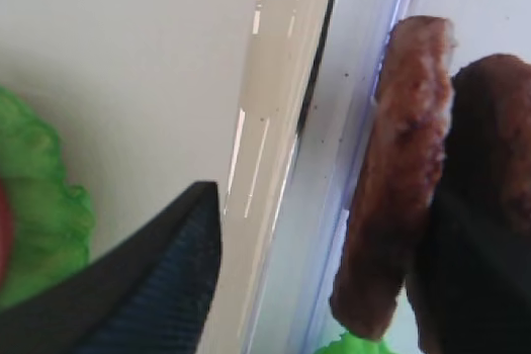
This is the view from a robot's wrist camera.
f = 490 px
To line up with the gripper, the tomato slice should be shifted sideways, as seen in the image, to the right.
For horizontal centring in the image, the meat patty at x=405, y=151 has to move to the left.
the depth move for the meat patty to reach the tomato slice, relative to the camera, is farther
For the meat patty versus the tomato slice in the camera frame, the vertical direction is up.
